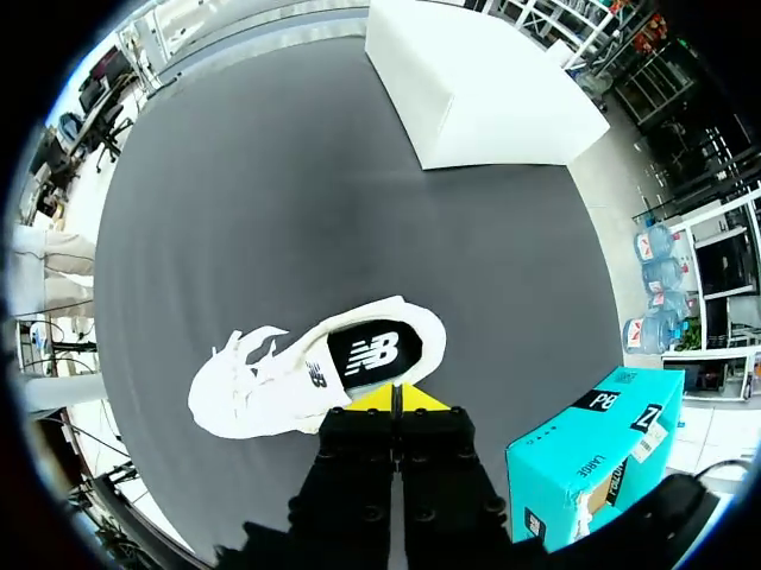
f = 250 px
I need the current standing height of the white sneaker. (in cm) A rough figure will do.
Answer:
10 cm
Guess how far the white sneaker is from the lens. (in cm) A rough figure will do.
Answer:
23 cm
